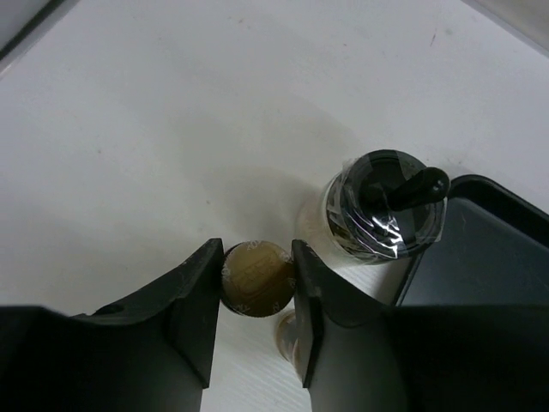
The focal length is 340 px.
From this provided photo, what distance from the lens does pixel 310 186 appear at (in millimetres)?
292

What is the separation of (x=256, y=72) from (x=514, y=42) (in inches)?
11.22

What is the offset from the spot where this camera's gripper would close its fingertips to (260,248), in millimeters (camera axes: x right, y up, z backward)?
(2, 2, 23)

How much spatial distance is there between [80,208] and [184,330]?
220 millimetres

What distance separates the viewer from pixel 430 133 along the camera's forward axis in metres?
0.319

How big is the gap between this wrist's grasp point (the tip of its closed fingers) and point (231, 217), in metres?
0.131

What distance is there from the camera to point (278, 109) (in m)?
0.302

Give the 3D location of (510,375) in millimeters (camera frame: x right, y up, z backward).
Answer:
(22, -15, -29)

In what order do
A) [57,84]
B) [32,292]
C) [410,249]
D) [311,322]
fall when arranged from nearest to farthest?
[311,322]
[410,249]
[32,292]
[57,84]

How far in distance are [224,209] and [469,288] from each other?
226 mm

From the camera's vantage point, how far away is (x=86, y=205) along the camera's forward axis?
26.3 cm

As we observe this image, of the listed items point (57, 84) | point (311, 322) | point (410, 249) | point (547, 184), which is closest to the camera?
point (311, 322)

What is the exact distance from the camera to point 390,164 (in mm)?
183

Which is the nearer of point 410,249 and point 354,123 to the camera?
point 410,249

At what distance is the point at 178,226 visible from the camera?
27.0 cm

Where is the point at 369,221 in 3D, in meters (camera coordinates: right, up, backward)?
(0.053, -0.005, -0.176)

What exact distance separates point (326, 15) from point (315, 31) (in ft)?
0.074

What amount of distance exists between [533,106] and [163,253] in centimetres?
39.3

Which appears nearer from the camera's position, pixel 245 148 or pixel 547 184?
pixel 245 148

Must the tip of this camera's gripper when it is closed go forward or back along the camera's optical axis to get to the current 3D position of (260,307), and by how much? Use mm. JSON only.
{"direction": "back", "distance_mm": 29}

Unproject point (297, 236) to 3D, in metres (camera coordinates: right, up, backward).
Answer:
(0.024, -0.022, -0.281)

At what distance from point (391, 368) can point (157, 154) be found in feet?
0.889

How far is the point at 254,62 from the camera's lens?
0.308 meters

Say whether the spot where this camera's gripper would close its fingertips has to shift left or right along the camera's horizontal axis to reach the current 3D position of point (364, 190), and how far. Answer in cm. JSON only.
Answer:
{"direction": "right", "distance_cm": 5.7}

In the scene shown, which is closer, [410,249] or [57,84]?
[410,249]

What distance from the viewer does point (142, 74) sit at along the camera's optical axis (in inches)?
11.44

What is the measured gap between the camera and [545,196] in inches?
12.75
